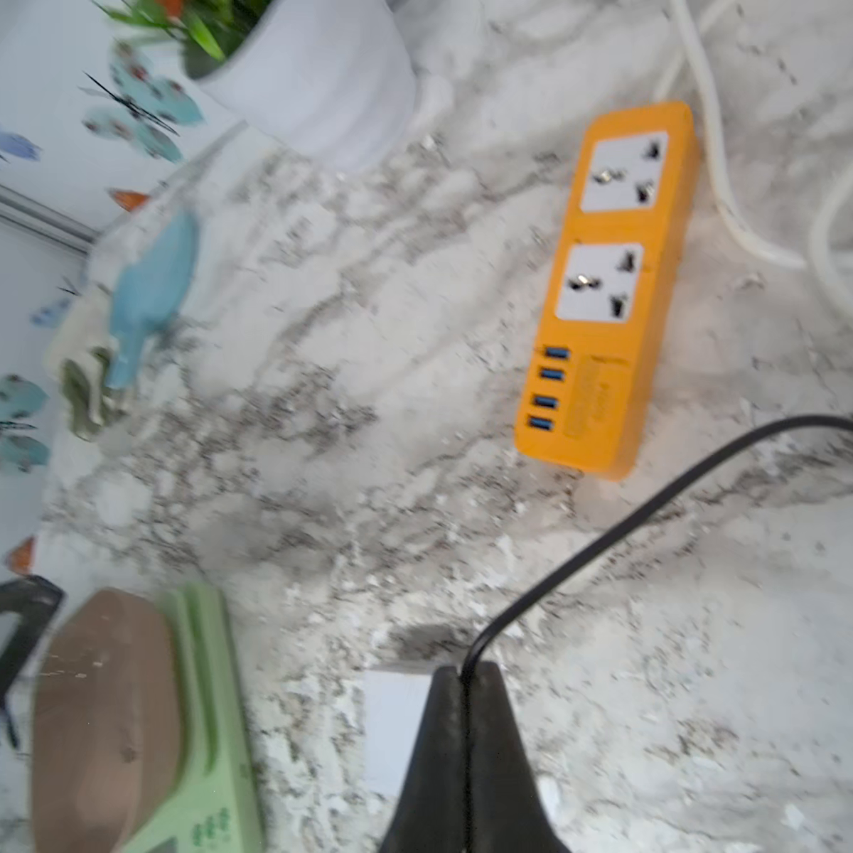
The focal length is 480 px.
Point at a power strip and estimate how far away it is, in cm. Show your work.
Location: (585, 398)
Endpoints: (569, 466), (656, 103)
Apparent size = √((656 − 569)² + (466 − 103)²) = 373 px
Physical size ≈ 15.7 cm
Distance = focal length × physical size / apparent size = 480 × 15.7 / 373 = 20.2 cm
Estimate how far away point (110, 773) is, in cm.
32.3
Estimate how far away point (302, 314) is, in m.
0.375
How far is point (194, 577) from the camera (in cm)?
38.3
